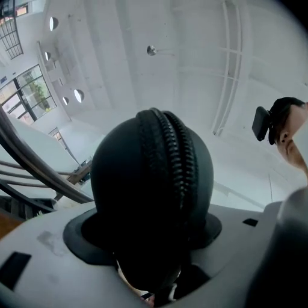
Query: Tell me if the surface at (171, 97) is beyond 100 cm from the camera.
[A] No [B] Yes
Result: B
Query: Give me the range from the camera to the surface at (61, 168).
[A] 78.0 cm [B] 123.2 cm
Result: B
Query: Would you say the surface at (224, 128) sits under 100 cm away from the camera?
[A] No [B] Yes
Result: A
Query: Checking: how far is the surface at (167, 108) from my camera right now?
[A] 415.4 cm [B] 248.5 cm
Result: B
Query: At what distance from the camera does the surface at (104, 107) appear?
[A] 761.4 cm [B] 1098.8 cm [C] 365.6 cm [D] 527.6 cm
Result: C
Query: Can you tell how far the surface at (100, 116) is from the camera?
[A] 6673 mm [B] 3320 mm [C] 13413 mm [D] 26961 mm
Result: B
